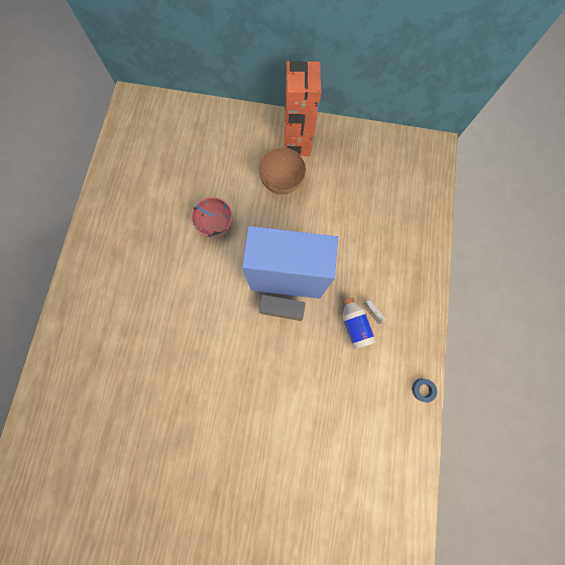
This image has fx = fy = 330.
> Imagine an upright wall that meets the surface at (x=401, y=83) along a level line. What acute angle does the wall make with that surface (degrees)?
0
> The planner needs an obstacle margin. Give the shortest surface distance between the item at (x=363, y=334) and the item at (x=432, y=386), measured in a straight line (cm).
14
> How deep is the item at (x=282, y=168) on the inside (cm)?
7
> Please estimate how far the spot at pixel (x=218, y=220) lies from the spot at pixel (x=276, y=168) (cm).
23
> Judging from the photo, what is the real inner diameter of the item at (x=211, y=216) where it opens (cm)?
10
